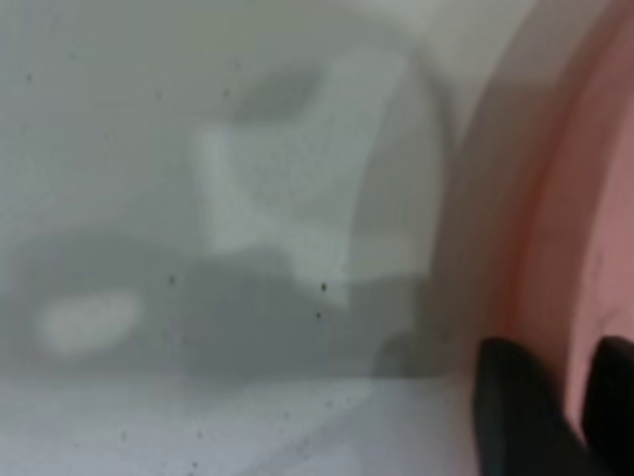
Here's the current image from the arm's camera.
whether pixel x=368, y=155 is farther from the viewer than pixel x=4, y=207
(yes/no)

Yes.

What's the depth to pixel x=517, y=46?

5.1 inches.

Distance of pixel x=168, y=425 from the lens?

4.4 inches.

